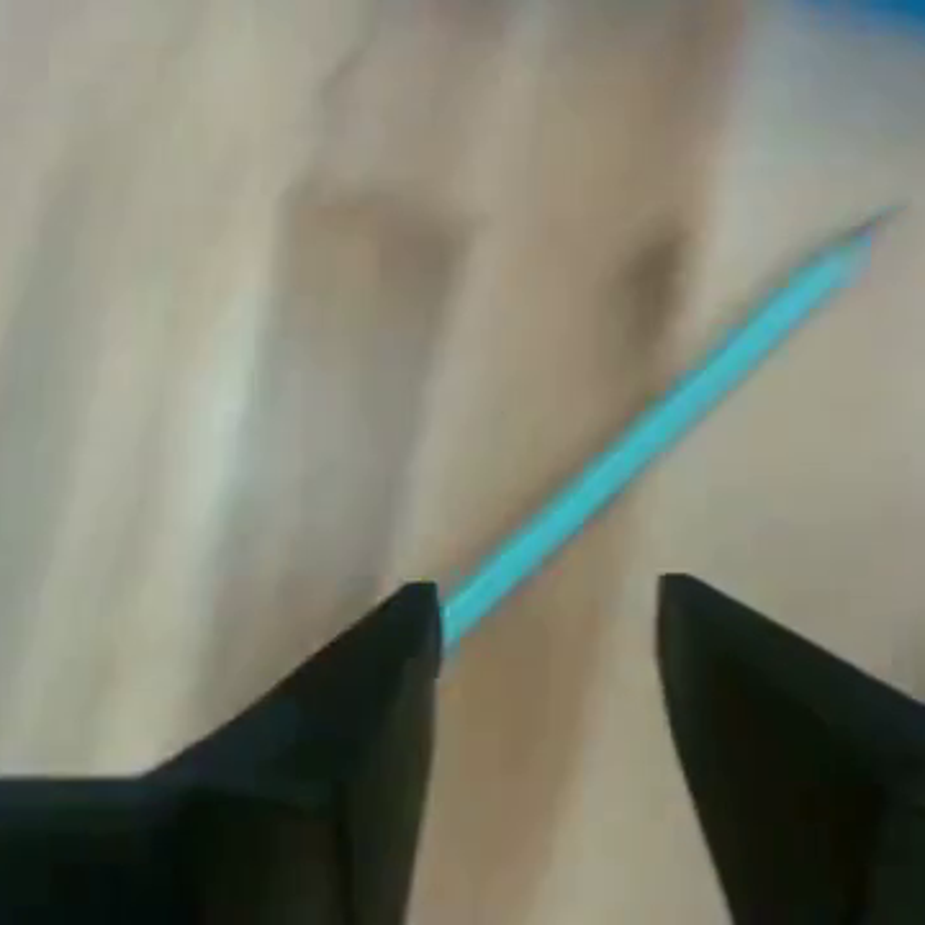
Aligning the TCP with the teal pencil seen at (651, 422) requires a shift to the right.
The tool-frame vertical offset from the gripper line to the teal pencil seen at (651, 422) comes out to 1.0 cm up.
The forward offset of the teal pencil seen at (651, 422) from the gripper's fingertips along the approach axis is 5.7 cm.
